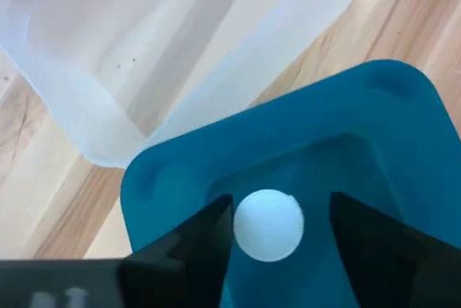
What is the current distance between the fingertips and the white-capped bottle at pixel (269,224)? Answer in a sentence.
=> From the fingertips, the distance to the white-capped bottle at pixel (269,224) comes to 1.5 cm.
